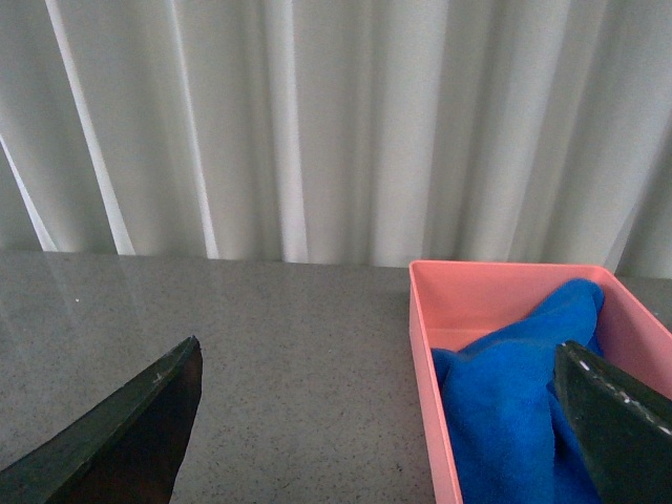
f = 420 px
From this vantage point, how far off is the towel near 504,415 (inches)? Reply in plain English. -> The depth is 13.7 inches.
how far left-right is the towel near 504,415 relative to the hand
(in inches) Reply in plain English. -> 5.2 inches to the right, more or less.
Point the gripper at the towel near 504,415: going by the camera picture, up or down? Reply in plain English. -> I'd say down.
